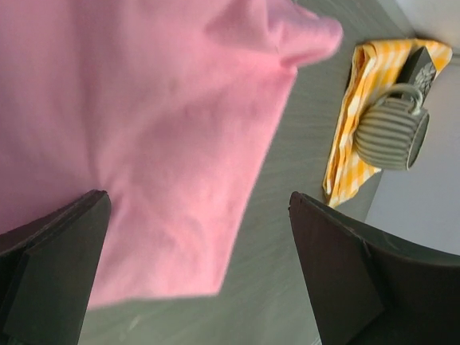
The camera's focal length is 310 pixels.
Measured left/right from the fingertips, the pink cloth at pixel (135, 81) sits 3 cm left.
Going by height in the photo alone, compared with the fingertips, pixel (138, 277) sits lower.
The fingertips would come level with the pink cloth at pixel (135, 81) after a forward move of 3 cm.
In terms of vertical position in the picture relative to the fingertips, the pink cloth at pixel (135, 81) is further up.
